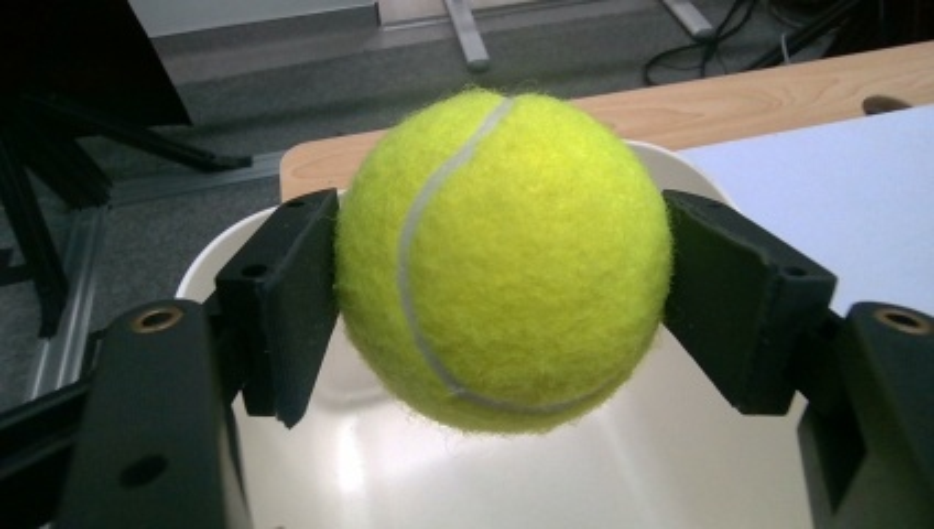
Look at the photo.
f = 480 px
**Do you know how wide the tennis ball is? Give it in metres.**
0.069 metres.

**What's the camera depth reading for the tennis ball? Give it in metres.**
0.083 metres.

